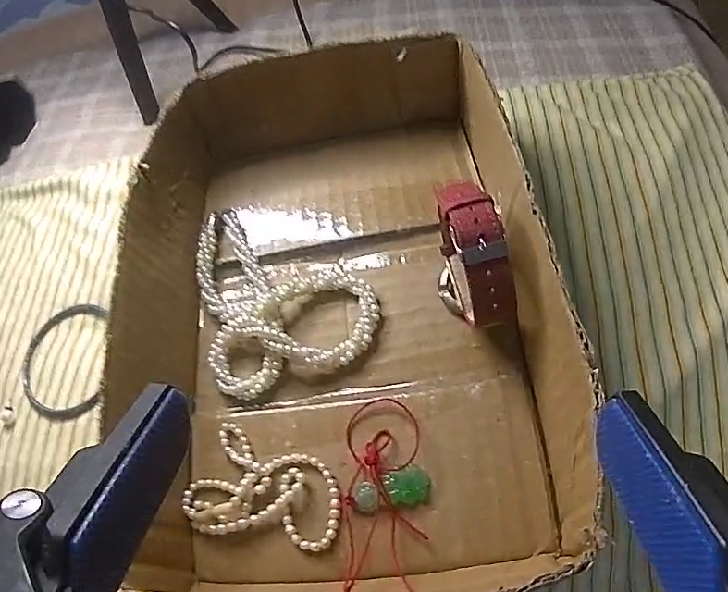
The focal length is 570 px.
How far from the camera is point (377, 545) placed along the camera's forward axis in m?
0.218

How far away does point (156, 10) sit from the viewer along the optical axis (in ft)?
1.552

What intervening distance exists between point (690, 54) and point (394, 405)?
312 millimetres

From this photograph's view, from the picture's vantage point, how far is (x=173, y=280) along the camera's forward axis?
0.274 m

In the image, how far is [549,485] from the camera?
216mm

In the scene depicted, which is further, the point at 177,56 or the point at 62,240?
the point at 177,56

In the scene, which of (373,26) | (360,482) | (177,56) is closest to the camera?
(360,482)

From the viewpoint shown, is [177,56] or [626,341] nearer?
[626,341]

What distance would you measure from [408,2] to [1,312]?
375 millimetres

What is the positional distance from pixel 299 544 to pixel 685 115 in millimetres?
313

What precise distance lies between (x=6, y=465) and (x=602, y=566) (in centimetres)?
30.5

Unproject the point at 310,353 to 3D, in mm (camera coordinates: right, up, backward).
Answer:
(-24, -26, -256)

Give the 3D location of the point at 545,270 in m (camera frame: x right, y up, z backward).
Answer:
(0.069, 0.009, -0.210)

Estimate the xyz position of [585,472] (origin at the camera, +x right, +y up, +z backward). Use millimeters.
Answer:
(74, -61, -177)

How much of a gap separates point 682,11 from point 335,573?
0.446 m

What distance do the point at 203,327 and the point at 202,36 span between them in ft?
0.932

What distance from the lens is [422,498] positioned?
0.728 feet

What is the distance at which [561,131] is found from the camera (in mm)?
304

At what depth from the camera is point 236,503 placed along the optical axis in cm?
22.6

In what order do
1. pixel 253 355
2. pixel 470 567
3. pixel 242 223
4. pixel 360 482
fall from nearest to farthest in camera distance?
pixel 470 567 < pixel 360 482 < pixel 253 355 < pixel 242 223

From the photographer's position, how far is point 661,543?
0.081 m

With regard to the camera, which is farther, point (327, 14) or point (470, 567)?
point (327, 14)

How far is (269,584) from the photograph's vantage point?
0.216 meters
